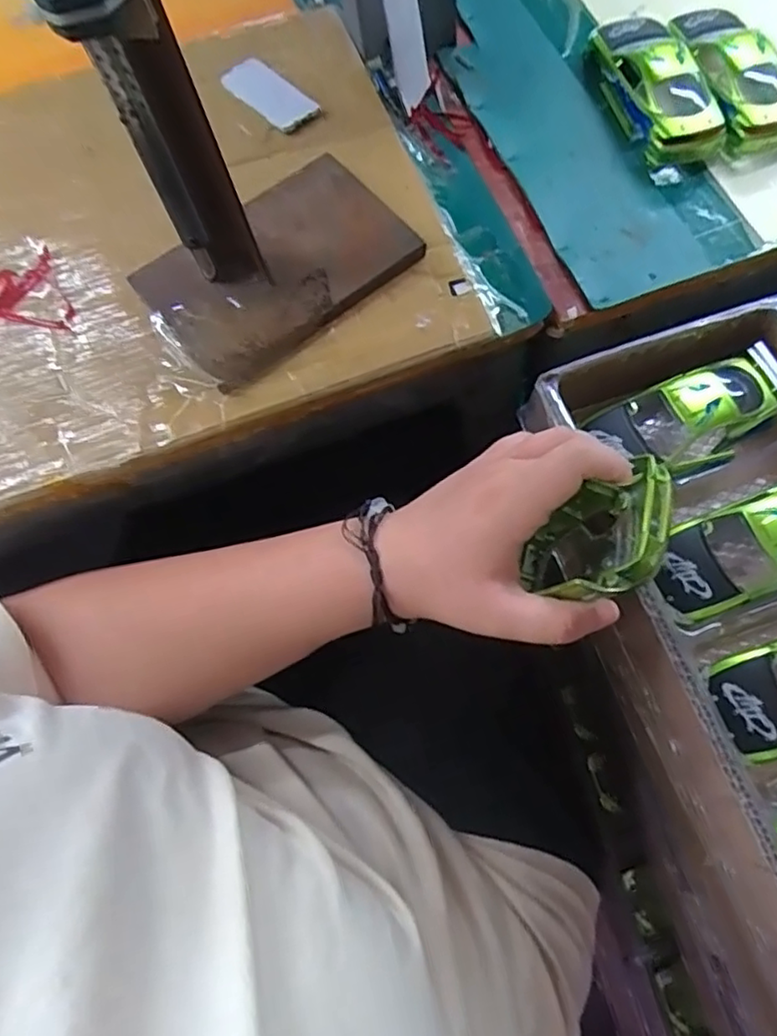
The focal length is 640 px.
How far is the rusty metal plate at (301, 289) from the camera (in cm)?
39.1
